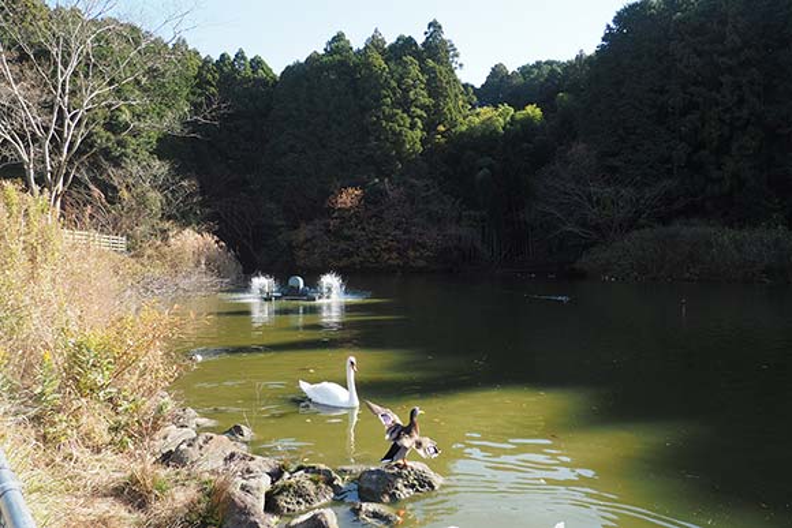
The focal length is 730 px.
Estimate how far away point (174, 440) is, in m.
6.31
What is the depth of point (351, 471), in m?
5.98
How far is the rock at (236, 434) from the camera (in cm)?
703.1
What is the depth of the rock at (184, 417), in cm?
744.5
